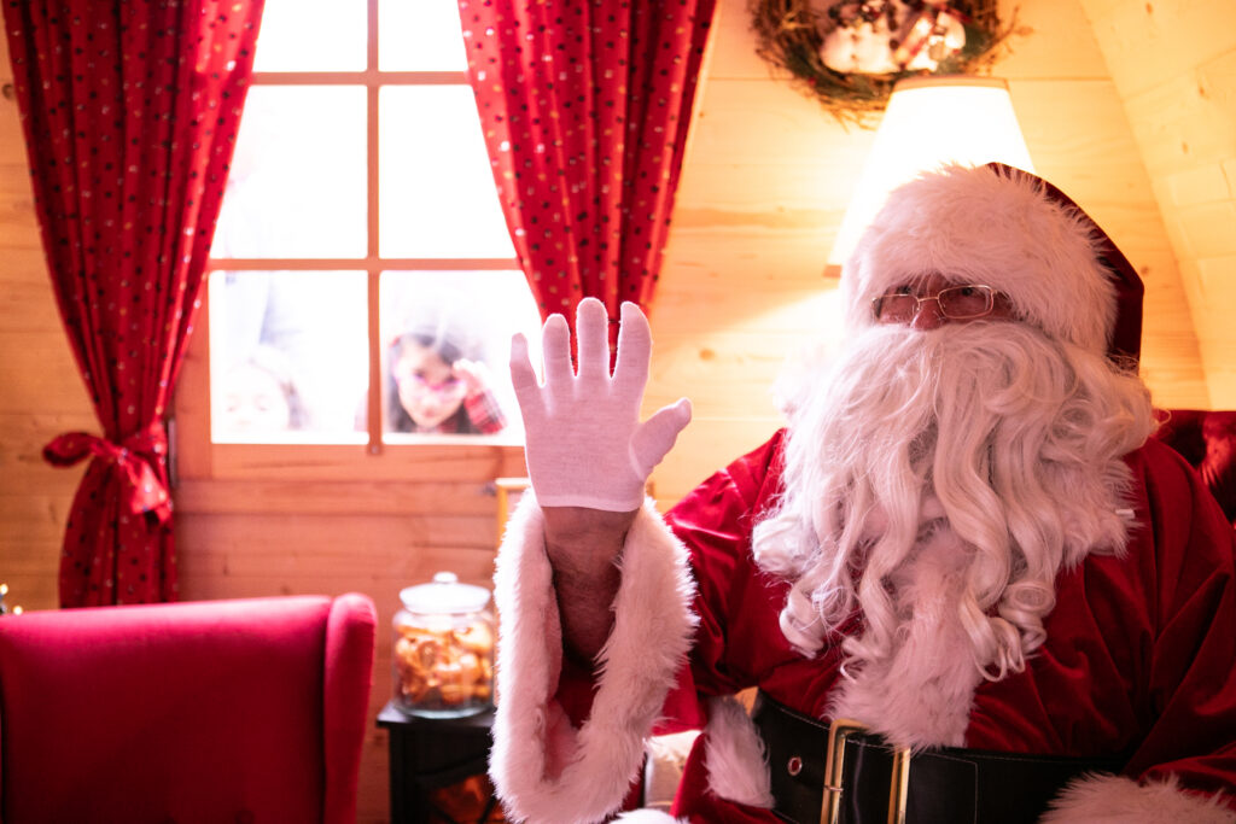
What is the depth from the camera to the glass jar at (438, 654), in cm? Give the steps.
Opposite edges: (443, 571), (443, 718)
True size across the line of sight ≈ 29.6 cm
Size in the image = 718 - 571 = 147 px
Focal length ≈ 1020 px
Distance = focal length · true size / size in the image = 1020 · 29.6 / 147 = 205.4 cm
